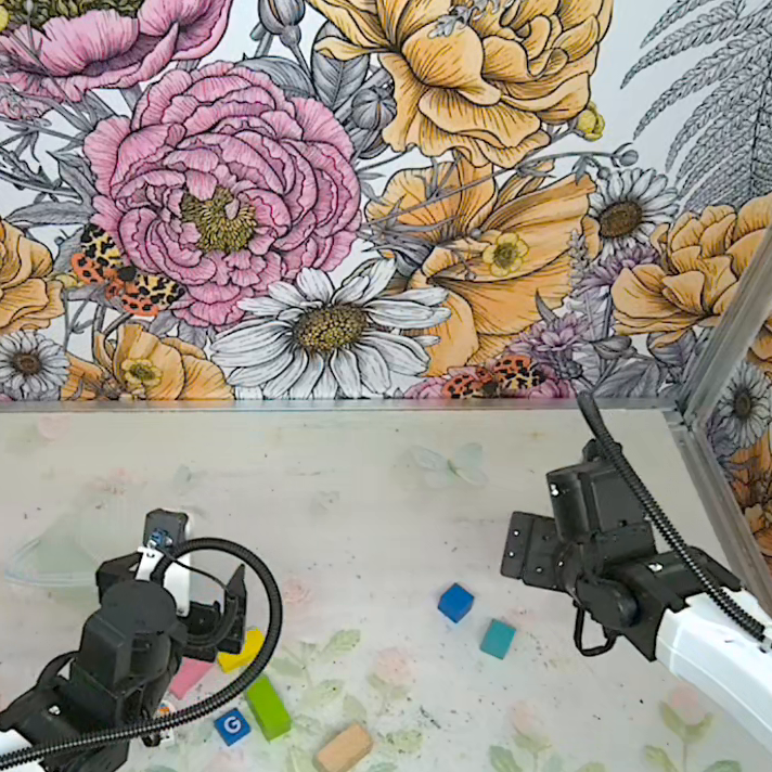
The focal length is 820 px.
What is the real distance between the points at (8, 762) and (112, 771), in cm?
10.6
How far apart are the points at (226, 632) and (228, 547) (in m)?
0.07
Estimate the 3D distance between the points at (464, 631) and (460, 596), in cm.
4.3
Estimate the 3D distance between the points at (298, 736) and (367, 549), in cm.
27.0
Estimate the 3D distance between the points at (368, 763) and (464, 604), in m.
0.23
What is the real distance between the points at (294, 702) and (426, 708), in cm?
15.0
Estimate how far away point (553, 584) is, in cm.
78.5
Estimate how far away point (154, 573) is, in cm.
68.6
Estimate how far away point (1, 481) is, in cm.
115.1
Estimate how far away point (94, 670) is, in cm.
60.9
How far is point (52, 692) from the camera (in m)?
0.64
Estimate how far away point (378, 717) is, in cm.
92.8
